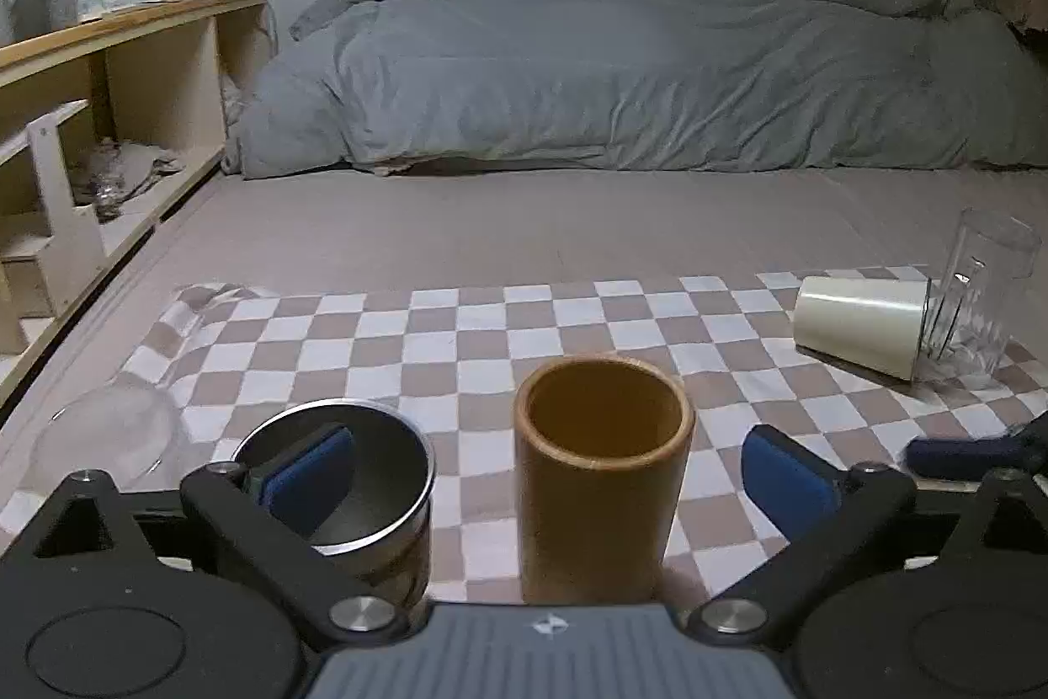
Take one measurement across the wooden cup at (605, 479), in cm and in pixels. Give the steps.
Actual size ~ 6.4 cm
Edges: (516, 479), (681, 479)
Size in the image = 681 - 516 = 165 px
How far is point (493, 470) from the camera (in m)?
0.368
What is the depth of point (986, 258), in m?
0.392
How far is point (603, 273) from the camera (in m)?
0.764
